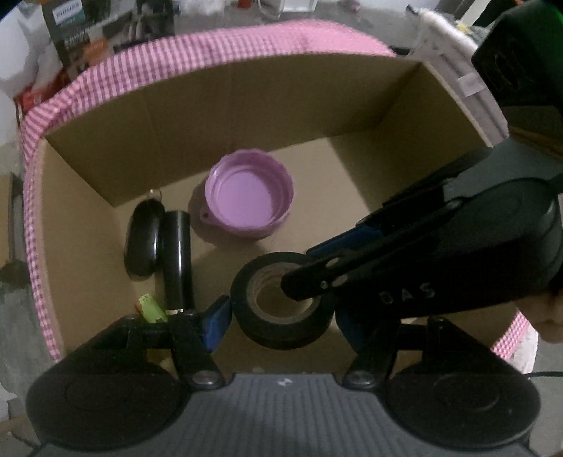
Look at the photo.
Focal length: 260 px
Question: Who's farther from the camera here, the purple lid or the open cardboard box?
Answer: The purple lid

Question: Tell me if the purple lid would slide into a 13 cm opening without touching the sides.
Answer: Yes

